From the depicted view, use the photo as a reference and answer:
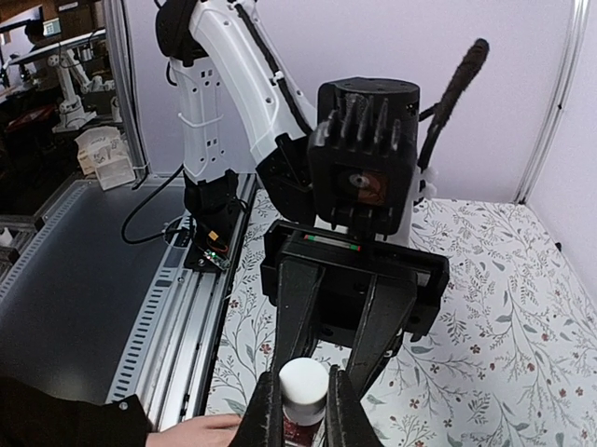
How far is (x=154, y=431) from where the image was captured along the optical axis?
30.5 centimetres

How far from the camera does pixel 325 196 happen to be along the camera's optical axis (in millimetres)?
118

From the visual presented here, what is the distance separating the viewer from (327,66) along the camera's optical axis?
1.938 feet

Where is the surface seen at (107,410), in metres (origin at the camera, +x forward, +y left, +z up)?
(0.292, 0.234, -0.231)

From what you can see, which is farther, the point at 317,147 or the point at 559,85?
the point at 559,85

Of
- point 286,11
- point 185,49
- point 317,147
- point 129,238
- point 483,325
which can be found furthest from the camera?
point 129,238

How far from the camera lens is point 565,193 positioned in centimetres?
57.2

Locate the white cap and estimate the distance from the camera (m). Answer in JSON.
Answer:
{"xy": [303, 381], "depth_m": 0.083}

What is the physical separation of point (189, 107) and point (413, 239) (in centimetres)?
46.0

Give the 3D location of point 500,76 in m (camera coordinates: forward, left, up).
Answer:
(0.563, -0.450, 0.324)

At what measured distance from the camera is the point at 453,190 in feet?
2.504

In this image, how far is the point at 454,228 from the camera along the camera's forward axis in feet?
2.038

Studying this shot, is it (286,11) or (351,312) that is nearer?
(351,312)

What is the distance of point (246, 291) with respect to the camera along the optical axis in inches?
19.40

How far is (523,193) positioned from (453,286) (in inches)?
18.40

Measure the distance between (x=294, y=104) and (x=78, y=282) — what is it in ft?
1.634

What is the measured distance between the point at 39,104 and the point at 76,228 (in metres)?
2.829

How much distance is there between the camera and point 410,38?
540 millimetres
